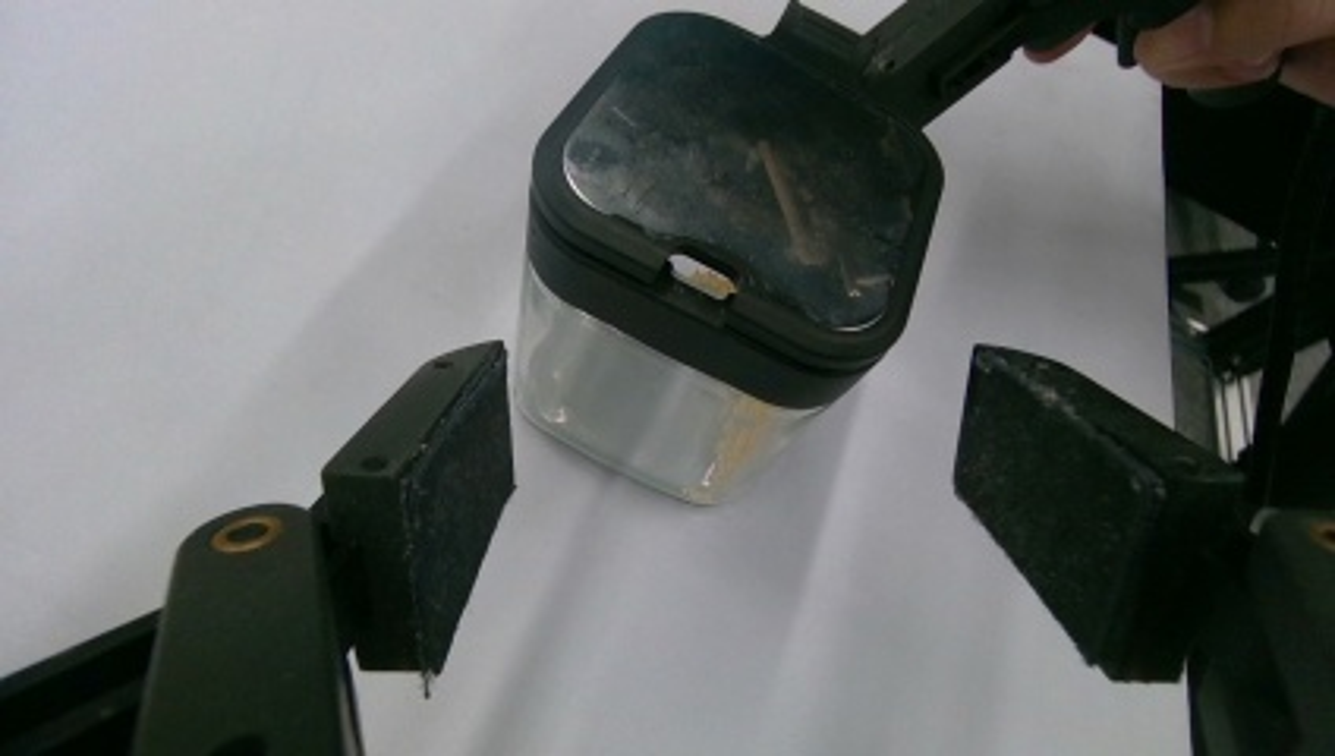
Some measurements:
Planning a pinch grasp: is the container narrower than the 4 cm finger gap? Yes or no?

No.

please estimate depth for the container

12.7 cm.

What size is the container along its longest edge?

10.6 cm.

